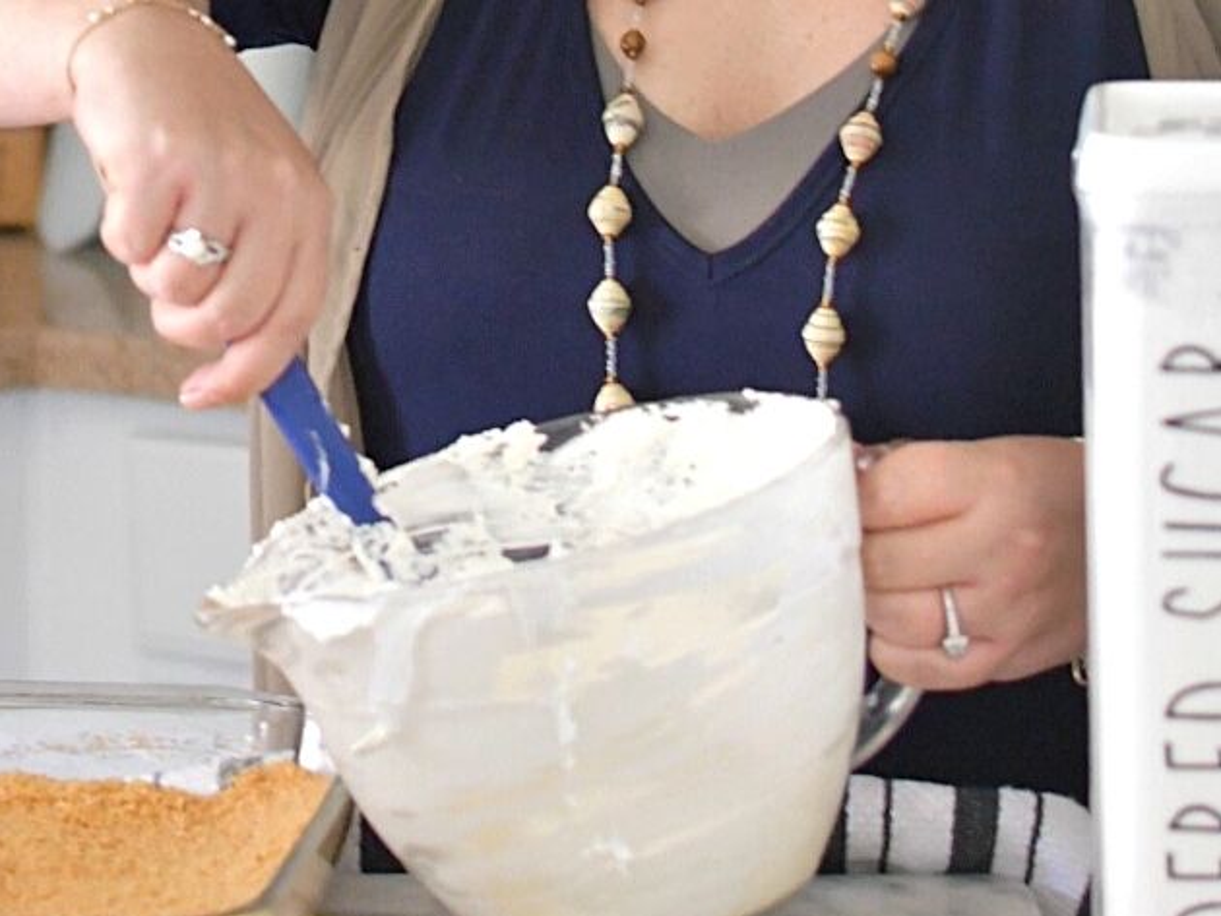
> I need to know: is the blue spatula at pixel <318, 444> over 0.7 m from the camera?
yes
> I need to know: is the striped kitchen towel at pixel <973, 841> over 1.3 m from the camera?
yes
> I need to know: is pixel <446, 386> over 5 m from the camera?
no
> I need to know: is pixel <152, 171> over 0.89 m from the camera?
yes
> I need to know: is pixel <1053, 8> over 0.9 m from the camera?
yes
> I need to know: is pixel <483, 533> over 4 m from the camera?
no
